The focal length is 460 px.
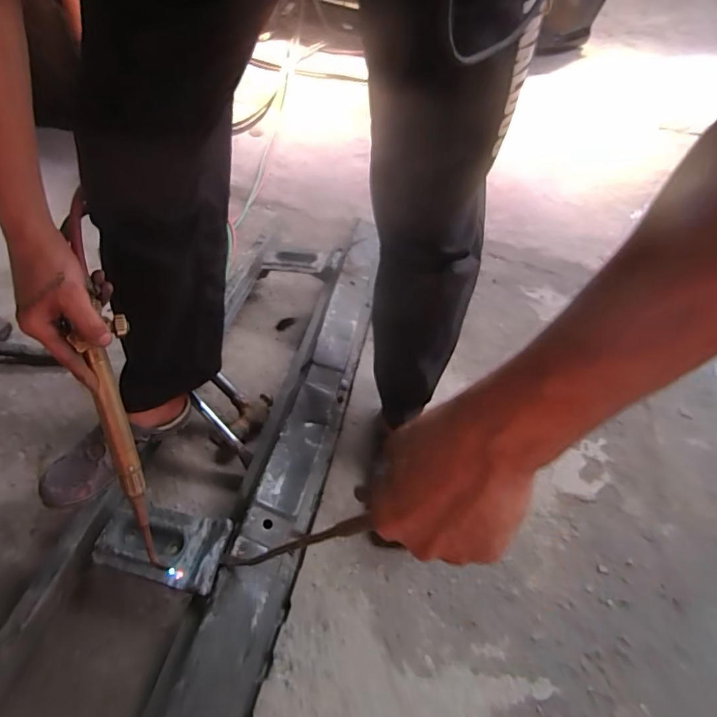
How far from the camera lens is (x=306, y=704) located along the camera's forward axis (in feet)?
2.010

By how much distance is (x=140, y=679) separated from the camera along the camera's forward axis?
0.604m

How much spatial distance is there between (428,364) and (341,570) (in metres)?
0.343

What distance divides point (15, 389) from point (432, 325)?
839 millimetres

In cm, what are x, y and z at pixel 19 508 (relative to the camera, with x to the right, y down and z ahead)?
(-57.7, 25.0, 71.8)

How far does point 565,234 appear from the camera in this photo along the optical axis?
1346 millimetres

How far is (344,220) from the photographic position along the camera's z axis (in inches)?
53.83

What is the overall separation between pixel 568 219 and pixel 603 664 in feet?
3.585

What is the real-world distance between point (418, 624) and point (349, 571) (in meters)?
0.116

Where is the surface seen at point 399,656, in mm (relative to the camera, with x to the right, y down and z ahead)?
(46, 399, 661)

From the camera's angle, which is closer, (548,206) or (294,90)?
(548,206)

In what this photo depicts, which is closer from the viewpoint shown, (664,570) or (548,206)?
(664,570)

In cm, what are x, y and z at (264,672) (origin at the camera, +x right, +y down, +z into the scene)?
(-12.8, 39.6, 59.7)

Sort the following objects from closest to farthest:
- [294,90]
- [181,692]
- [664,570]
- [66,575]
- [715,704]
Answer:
1. [181,692]
2. [66,575]
3. [715,704]
4. [664,570]
5. [294,90]

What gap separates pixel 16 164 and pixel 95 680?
2.104ft

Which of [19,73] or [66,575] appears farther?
[66,575]

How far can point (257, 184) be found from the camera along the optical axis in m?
1.471

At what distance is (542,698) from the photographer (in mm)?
662

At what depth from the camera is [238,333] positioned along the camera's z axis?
104.1 centimetres

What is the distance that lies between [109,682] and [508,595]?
568 millimetres

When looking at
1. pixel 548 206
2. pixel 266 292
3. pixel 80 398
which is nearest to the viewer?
pixel 80 398

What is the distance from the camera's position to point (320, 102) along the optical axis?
5.146ft

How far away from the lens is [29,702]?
0.555 meters
